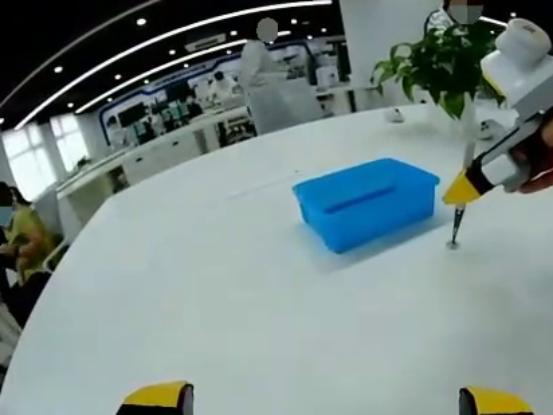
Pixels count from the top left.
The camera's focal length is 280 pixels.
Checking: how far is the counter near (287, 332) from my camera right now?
about 9.5 inches
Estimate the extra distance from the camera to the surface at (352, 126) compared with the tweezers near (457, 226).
about 25.1 inches
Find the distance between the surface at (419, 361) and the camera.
about 6.8 inches
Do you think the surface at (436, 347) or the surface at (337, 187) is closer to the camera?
the surface at (436, 347)
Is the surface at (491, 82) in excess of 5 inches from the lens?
yes
